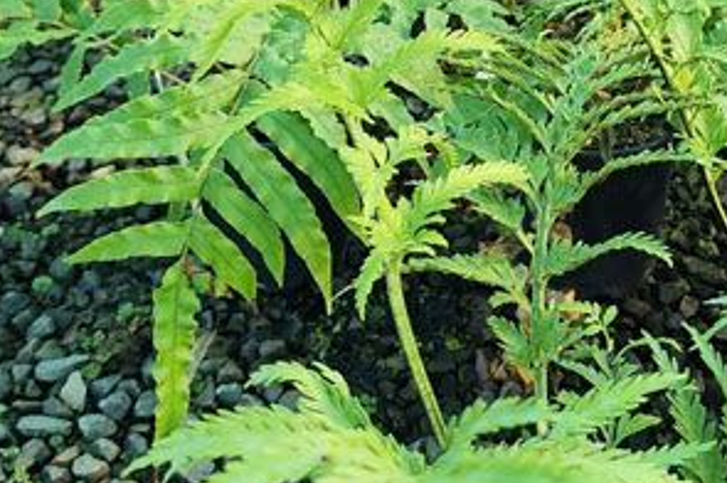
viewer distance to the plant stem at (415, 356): 90.8 cm
